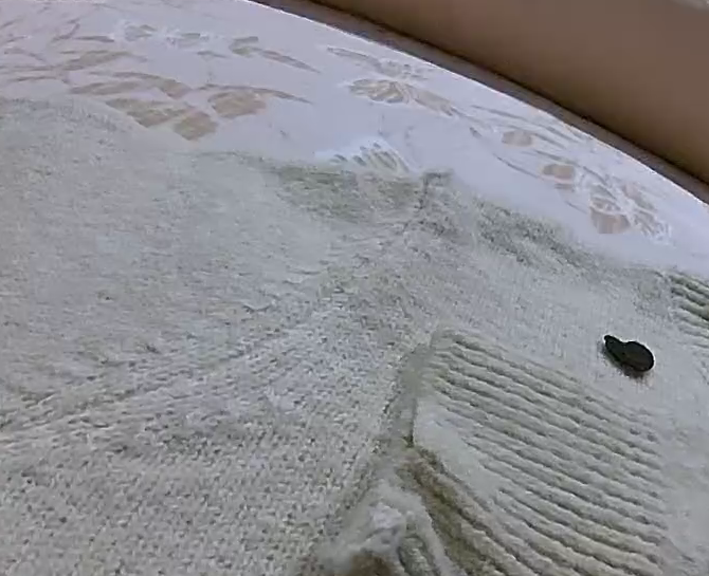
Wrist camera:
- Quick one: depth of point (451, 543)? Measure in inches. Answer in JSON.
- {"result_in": 4.5}
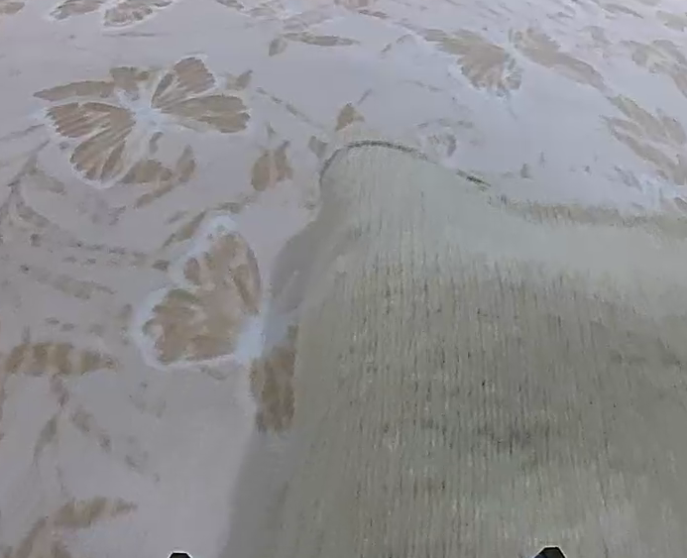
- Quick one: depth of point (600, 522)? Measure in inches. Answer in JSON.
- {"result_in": 4.9}
